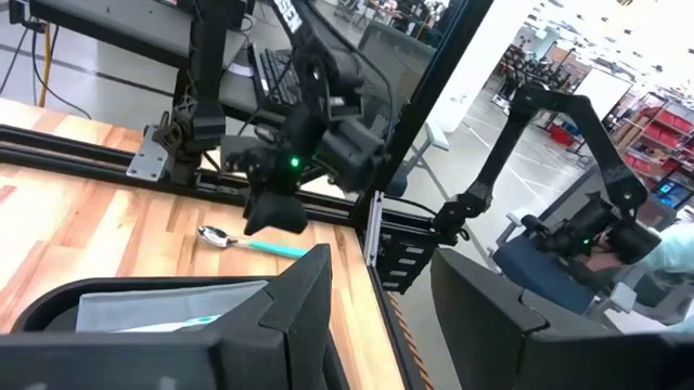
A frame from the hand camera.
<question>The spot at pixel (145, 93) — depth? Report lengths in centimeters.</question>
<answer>From the lens, the spot at pixel (145, 93) is about 247.0 centimeters away.</answer>
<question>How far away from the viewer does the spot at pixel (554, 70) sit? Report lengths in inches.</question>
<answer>Measured from the camera, the spot at pixel (554, 70) is 183.1 inches away.</answer>
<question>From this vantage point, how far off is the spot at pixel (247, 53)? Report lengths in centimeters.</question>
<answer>The depth of the spot at pixel (247, 53) is 116.4 centimeters.</answer>
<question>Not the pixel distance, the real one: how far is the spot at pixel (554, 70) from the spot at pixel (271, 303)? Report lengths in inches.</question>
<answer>The direct distance between the spot at pixel (554, 70) and the spot at pixel (271, 303) works out to 221.0 inches.</answer>
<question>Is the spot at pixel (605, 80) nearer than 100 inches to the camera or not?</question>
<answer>nope</answer>
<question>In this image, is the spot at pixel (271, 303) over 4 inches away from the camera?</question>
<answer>nope</answer>
